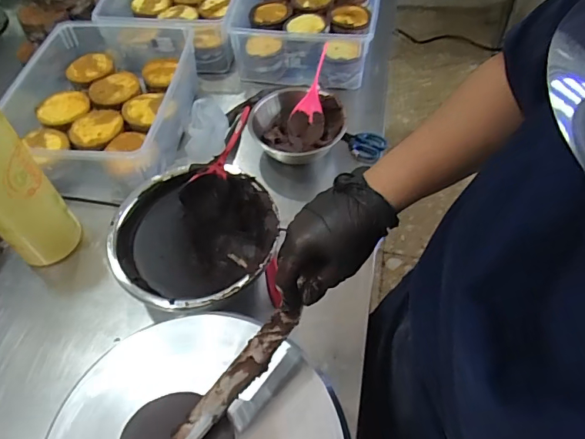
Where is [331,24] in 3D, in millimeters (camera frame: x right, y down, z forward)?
(78, -397, 920)

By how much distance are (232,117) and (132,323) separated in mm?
403

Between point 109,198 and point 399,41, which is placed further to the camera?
point 399,41

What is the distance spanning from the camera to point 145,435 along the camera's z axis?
0.376m

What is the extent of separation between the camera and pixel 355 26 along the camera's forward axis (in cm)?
93.0

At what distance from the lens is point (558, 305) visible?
0.225 m

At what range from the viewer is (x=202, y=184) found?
0.648 m

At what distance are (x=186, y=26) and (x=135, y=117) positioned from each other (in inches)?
8.72

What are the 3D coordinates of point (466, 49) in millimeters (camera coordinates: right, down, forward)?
(758, -740, 2002)

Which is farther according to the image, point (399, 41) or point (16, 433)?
point (399, 41)

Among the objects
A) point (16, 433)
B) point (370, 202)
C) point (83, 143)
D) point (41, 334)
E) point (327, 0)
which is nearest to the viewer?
point (370, 202)

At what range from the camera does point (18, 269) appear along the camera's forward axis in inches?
26.51

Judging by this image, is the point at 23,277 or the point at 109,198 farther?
the point at 109,198

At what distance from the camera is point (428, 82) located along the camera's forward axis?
1.985 m

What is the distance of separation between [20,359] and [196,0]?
0.818 metres

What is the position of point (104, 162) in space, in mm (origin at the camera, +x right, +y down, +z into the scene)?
(-288, -87, 675)

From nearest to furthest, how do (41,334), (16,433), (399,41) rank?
(16,433)
(41,334)
(399,41)

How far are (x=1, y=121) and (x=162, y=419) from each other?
40.9cm

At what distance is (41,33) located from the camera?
88.7 cm

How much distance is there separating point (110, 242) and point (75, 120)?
303 mm

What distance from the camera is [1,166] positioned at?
21.19 inches

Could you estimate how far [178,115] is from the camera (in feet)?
2.621

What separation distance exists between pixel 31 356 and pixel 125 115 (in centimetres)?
42.0
